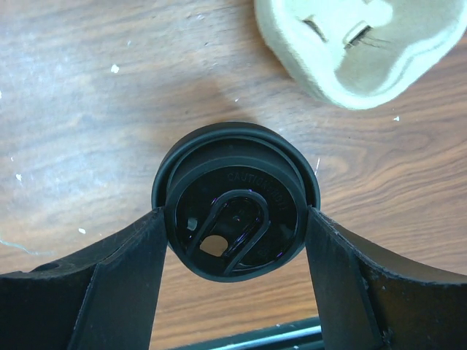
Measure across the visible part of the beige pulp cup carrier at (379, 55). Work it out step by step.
Real size ~ 9.8 cm
Edge pixels: (276, 55), (445, 55)
Apparent size = 445 - 276 = 169 px
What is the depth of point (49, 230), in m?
0.25
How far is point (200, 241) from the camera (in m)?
0.14
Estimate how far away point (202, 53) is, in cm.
21.2
